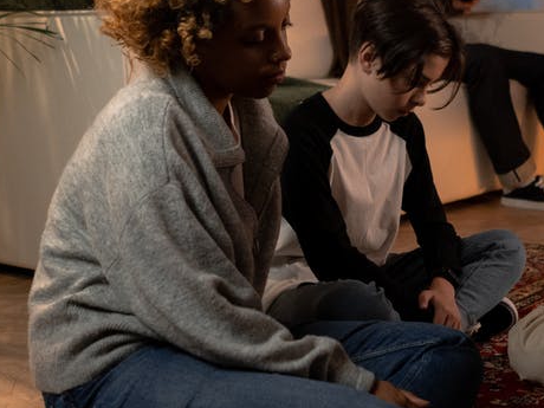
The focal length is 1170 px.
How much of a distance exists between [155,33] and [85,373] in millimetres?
416

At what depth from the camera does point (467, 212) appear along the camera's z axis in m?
3.78

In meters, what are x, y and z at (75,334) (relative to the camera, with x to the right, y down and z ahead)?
(-0.24, 0.16, 1.43)

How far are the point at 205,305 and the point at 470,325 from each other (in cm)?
94

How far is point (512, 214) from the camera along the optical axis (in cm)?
372

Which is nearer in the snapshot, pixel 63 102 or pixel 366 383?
pixel 366 383

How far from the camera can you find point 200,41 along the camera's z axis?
4.57 ft

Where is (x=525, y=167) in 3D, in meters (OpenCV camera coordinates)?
(0.82, -0.12, 3.79)

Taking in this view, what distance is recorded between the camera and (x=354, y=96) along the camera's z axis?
6.70 ft

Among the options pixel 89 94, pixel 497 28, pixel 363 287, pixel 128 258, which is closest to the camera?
pixel 128 258

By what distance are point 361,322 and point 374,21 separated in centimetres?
57

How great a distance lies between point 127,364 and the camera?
141 centimetres

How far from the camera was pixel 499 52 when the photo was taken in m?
3.92

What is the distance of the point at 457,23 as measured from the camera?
13.8 feet

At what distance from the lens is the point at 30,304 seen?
1488 millimetres

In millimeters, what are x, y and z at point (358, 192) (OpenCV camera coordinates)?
(154, -21, 2071)

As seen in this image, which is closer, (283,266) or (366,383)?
(366,383)

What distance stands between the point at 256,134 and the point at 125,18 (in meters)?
0.25

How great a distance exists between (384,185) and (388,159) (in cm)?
5

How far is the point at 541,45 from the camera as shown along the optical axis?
4143 mm

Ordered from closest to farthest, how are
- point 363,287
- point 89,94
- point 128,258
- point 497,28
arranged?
1. point 128,258
2. point 363,287
3. point 89,94
4. point 497,28

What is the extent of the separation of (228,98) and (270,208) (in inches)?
6.5

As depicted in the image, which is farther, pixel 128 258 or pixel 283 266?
pixel 283 266
